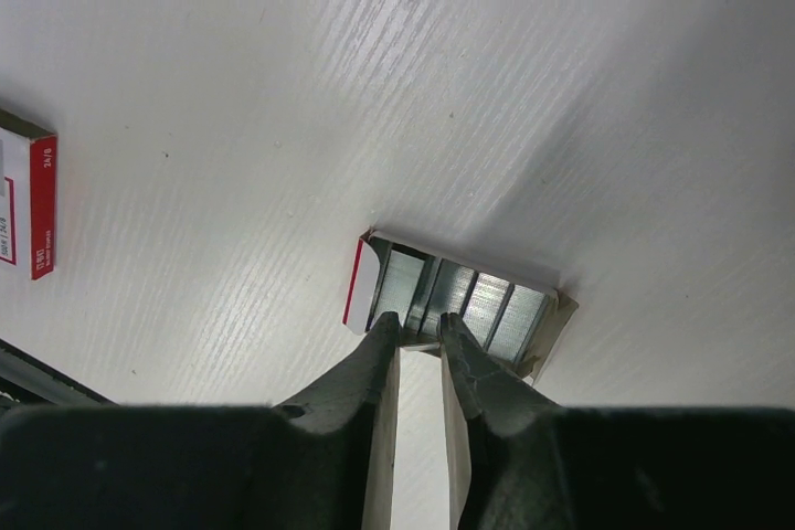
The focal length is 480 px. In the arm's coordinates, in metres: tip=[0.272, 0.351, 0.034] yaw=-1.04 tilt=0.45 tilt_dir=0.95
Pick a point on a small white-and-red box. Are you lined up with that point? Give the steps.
Small white-and-red box: at (6, 146)
Spot straight below the gripper: (431, 288)
Offset right in the picture ≈ -0.155 m
Offset up in the picture ≈ 0.044 m
Picture right, in the arm's axes = (cos(yaw), sin(yaw)) = (cos(-1.04), sin(-1.04)) = (0.506, -0.862)
Picture up, in the arm's axes = (-sin(yaw), cos(yaw)) = (0.862, 0.506)
Move = offset right * picture right + offset up * picture up = -0.155 * (0.506, -0.862) + 0.044 * (0.862, 0.506) = (-0.041, 0.156) m
New position = tip + move = (0.272, 0.351) + (-0.041, 0.156) = (0.231, 0.507) m
Length of the move = sqrt((-0.041)^2 + 0.156^2) = 0.161 m
Lined up (within 0.02 m)? 0.161 >= 0.02, so no
